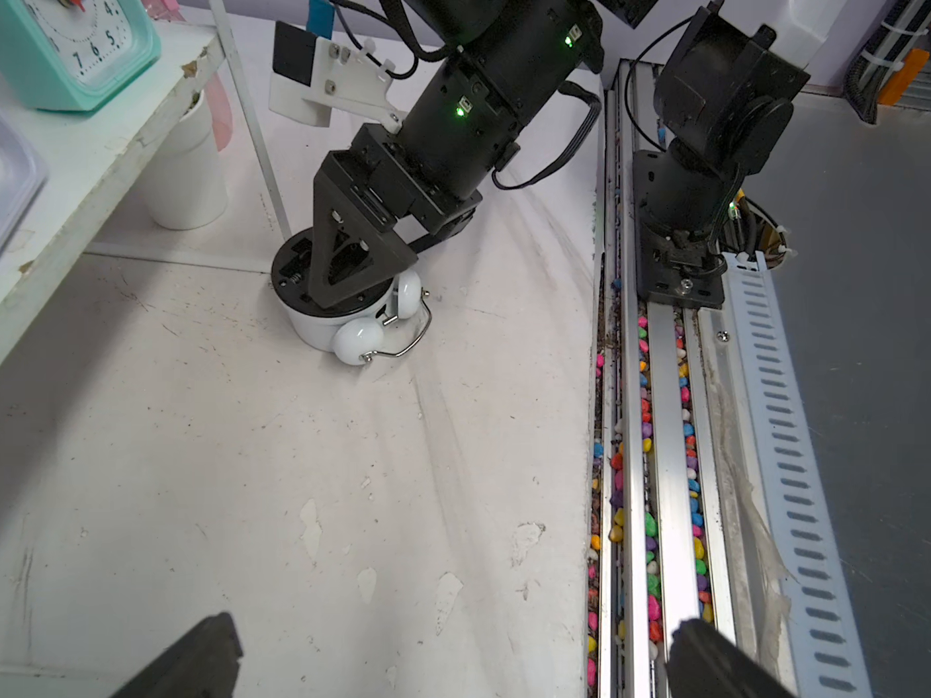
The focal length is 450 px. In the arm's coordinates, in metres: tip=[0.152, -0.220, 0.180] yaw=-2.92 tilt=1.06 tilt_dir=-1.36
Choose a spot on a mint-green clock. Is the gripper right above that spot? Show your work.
Mint-green clock: at (66, 51)
Spot straight below the gripper: (454, 686)
Offset right in the image ≈ -0.163 m
Offset up in the image ≈ 0.201 m
Image right, in the arm's axes = (cos(yaw), sin(yaw)) = (cos(-2.92), sin(-2.92)) = (-0.976, -0.220)
Image up, in the arm's axes = (-sin(yaw), cos(yaw)) = (0.220, -0.976)
Move = offset right * image right + offset up * image up = -0.163 * (-0.976, -0.220) + 0.201 * (0.220, -0.976) = (0.203, -0.160) m
Target = tip + move = (0.152, -0.220) + (0.203, -0.160) = (0.355, -0.380) m
Length of the move = sqrt(0.203^2 + (-0.160)^2) = 0.258 m
Lined up (within 0.02 m)? 0.258 >= 0.02, so no
